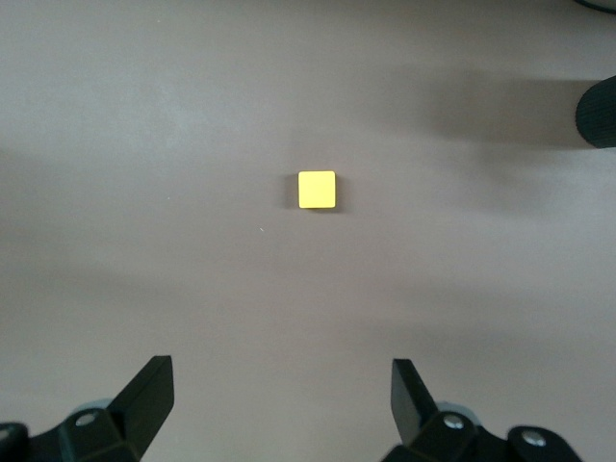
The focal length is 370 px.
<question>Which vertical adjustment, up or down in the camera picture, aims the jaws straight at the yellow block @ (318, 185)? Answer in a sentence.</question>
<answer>That's a move up.</answer>
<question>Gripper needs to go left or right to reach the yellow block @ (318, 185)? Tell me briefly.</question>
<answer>Right, no doubt.</answer>
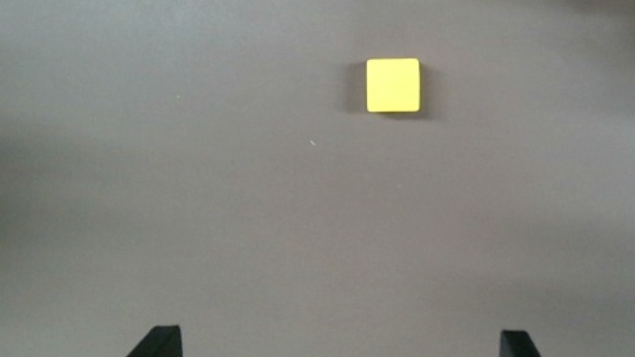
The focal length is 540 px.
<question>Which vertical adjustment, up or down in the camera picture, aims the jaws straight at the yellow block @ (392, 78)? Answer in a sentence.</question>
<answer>That's a move up.</answer>
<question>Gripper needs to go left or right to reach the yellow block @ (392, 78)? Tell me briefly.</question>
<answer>Right, no doubt.</answer>
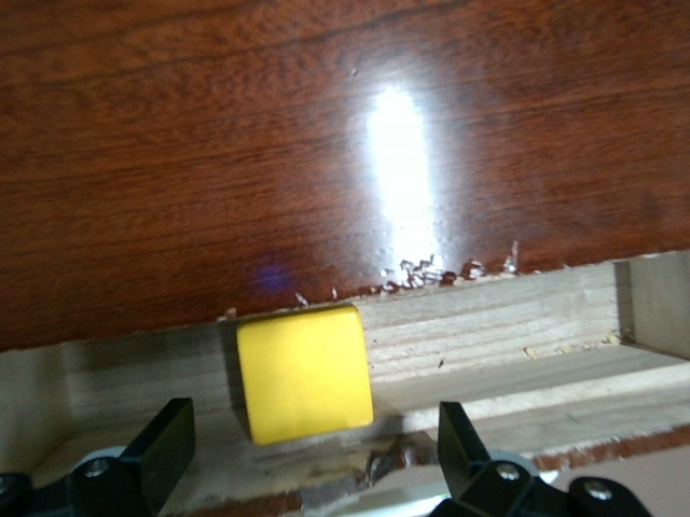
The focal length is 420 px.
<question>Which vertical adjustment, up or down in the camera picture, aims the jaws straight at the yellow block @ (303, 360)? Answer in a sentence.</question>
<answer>That's a move up.</answer>
